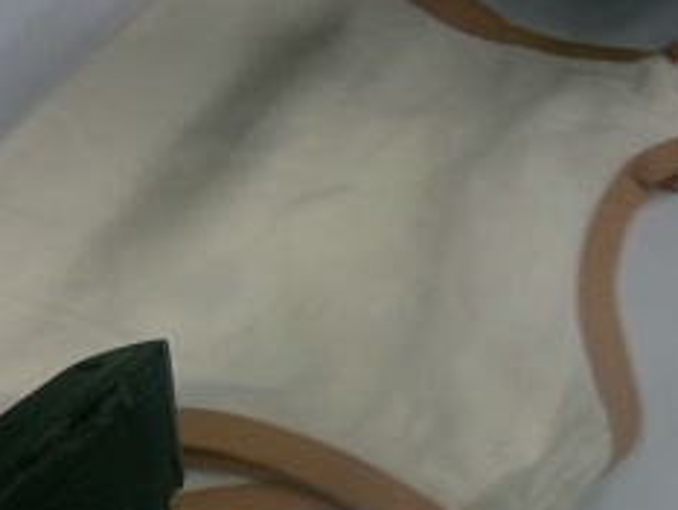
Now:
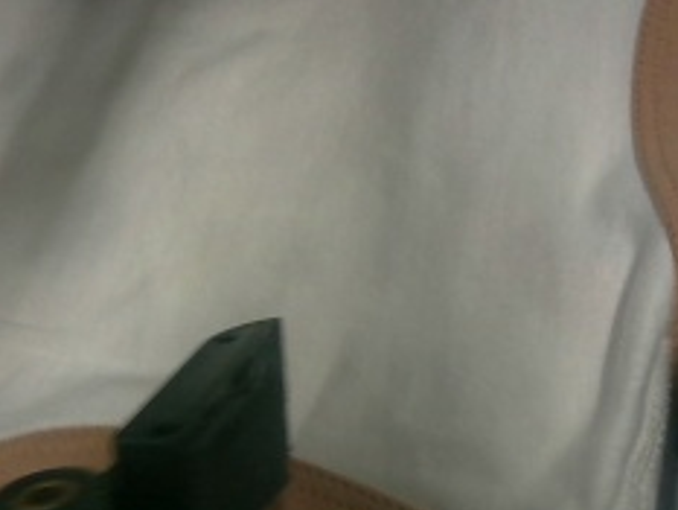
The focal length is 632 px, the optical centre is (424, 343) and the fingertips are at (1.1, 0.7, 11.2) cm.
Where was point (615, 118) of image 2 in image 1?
[565, 281]
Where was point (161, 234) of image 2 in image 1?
[265, 301]
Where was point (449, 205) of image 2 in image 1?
[463, 317]
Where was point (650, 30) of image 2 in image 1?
[593, 235]
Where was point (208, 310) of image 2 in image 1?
[294, 354]
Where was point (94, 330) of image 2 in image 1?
[212, 354]
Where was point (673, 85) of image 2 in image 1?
[602, 271]
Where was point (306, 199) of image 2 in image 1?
[367, 296]
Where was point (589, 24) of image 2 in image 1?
[557, 226]
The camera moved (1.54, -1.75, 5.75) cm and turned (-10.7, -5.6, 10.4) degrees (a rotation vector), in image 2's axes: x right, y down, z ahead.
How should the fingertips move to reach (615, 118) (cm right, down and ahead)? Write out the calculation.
Match in image 1: (565, 281)
Lens distortion: small
With the camera's turn undone = (565, 281) rotated by (10.7, 5.6, -10.4) degrees = (613, 123)
Parallax in y = 123 - 118 = 5 px, too small to triangulate
Depth ~ 10.7 cm
Right of the camera = (x - centre x) * depth / focal length = (615 - 424) * 10.7 / 632 = 3.2 cm
Down from the camera = (y - centre y) * depth / focal length = (118 - 343) * 10.7 / 632 = -3.8 cm
From the fingertips = (right, down, depth) - fingertips = (3.2, -3.8, 10.7) - (1.1, 0.7, 11.2) = (2.1, -4.5, -0.5) cm
Would closing now pinch that exact spot? no
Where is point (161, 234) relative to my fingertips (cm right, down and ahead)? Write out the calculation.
Match in image 1: (265, 301)
Lens distortion: small
With the camera's turn undone = (265, 301) rotated by (10.7, 5.6, -10.4) degrees = (310, 207)
Parallax in x = 310 - 161 = 149 px
Pixels from centre = 310 - 424 = -114 px
Depth = (focal length * move right - pixels from centre * move ahead) / parallax = (632 * 1.54 - (-114) * 5.75) / 149 = (973.28 - (-655.5)) / 149 = 1628.78 / 149 = 10.9 cm
Right of the camera = (x - centre x) * depth / focal length = (161 - 424) * 10.9 / 632 = -4.5 cm
Down from the camera = (y - centre y) * depth / focal length = (234 - 343) * 10.9 / 632 = -1.9 cm
From the fingertips = (right, down, depth) - fingertips = (-4.5, -1.9, 10.9) - (1.1, 0.7, 11.2) = (-5.6, -2.6, -0.3) cm
Would closing now pinch that exact spot? no
